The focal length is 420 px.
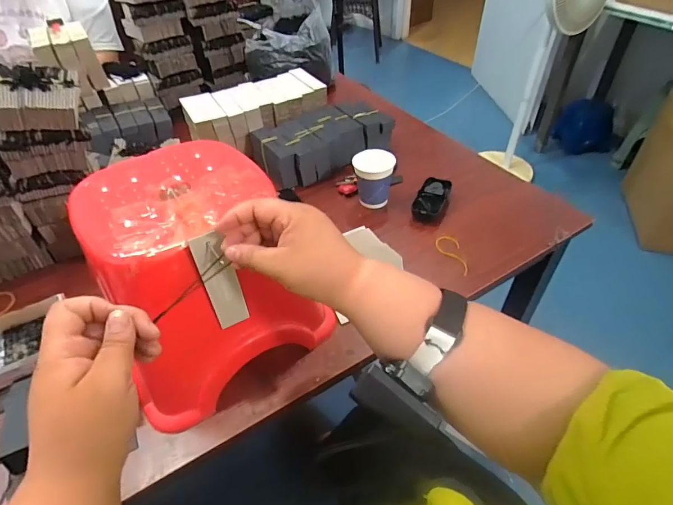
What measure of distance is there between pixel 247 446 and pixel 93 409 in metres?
0.716

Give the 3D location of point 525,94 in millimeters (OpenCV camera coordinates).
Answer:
(890, -744, 1927)

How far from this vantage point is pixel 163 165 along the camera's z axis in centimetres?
51.5

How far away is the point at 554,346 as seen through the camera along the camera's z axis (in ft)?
1.099

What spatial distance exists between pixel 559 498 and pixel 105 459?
1.005ft

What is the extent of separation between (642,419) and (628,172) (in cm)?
238.9

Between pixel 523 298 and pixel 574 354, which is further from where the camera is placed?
pixel 523 298

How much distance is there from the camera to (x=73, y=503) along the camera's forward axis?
0.819ft

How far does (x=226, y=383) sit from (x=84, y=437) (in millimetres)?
243

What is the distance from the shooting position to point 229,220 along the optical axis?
36.0 cm

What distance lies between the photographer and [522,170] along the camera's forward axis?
222.4cm

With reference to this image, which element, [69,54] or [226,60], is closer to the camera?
[69,54]

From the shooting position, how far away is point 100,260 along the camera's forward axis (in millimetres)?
407

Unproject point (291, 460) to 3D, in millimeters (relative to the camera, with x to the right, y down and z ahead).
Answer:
(-96, 450, 906)

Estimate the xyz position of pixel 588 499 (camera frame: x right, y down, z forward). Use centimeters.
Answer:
(16.1, 15.8, 26.1)

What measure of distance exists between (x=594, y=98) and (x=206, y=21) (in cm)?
224.1

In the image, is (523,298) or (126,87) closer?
(523,298)

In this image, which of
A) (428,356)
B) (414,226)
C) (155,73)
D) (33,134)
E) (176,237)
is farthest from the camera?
(155,73)

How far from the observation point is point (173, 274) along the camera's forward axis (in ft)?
1.315

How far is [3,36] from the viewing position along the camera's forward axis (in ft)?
3.762

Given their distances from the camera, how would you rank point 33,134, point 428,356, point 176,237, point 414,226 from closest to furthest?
point 428,356 → point 176,237 → point 33,134 → point 414,226

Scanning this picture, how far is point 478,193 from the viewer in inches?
29.80

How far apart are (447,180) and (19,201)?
0.708m
